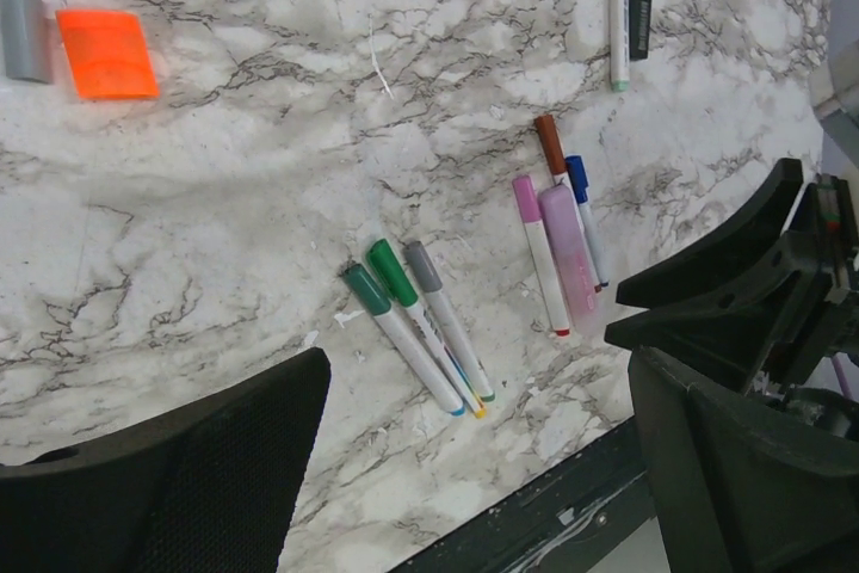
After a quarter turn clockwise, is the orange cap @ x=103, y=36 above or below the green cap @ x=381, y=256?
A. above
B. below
A

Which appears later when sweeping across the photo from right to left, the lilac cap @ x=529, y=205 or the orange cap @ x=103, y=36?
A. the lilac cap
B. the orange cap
B

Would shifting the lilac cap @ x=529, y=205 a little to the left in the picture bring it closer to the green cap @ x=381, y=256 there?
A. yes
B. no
A

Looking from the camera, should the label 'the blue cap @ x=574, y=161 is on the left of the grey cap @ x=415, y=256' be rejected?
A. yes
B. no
A

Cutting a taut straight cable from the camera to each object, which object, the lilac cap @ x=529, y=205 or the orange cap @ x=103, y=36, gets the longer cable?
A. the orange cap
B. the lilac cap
B

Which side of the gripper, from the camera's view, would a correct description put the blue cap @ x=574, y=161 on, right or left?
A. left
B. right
B

